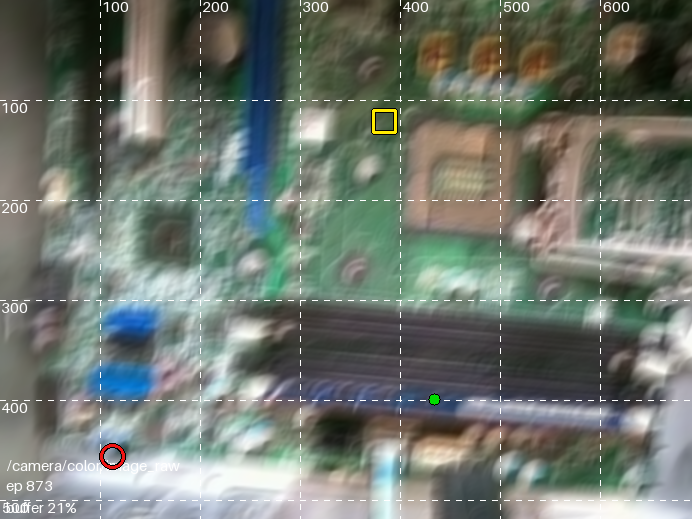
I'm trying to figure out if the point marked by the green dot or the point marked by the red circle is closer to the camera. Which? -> the point marked by the green dot
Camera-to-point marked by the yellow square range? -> ~0.249 m
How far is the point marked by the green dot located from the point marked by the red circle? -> ~0.142 m
